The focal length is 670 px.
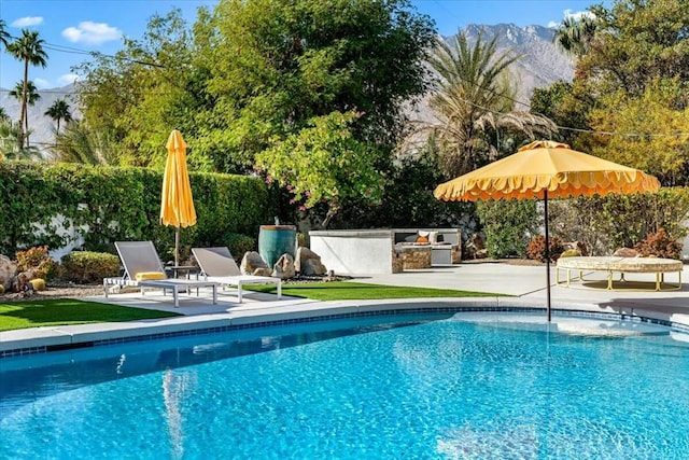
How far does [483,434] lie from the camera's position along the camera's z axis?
555 centimetres

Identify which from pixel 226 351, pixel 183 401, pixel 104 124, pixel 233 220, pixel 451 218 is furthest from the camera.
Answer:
pixel 104 124

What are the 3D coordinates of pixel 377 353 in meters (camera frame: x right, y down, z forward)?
(0.43, 1.60, 8.68)

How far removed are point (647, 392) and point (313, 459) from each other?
3772 mm

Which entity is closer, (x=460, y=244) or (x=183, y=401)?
(x=183, y=401)

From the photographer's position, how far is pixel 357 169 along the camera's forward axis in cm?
1934

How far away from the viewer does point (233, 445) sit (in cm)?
535

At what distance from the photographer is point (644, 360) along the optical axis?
8188 mm

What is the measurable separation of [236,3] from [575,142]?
675 inches

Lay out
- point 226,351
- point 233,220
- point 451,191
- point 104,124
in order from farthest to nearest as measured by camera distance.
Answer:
point 104,124, point 233,220, point 451,191, point 226,351

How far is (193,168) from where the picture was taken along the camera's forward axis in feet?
76.0

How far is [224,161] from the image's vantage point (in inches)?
897

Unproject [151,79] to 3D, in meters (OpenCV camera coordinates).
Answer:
(-8.18, -6.38, 28.33)

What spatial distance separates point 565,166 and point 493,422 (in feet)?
16.4

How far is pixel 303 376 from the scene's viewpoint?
24.8 feet

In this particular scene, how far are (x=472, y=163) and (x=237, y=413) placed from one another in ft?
72.2

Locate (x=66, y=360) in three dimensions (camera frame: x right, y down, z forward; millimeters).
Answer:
(-3323, 1556, 7996)

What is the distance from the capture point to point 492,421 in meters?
5.91

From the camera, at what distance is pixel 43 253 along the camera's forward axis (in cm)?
1373

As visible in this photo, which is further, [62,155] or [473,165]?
[62,155]

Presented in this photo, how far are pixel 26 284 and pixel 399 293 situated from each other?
6.79m

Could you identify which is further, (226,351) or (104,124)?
(104,124)

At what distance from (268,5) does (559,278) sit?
533 inches
